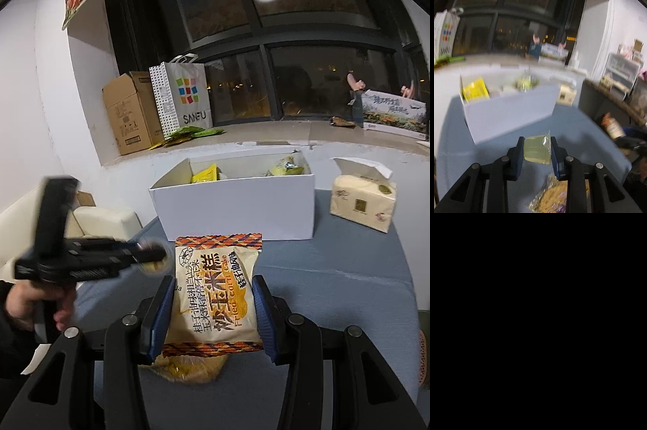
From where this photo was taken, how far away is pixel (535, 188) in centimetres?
That's 15.2 cm.

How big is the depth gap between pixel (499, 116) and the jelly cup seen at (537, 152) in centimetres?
I'd say 10.6 cm.

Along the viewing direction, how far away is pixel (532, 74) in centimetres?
Close to 40.9 cm.

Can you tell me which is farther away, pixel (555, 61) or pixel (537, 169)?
Pixel (555, 61) is deeper.

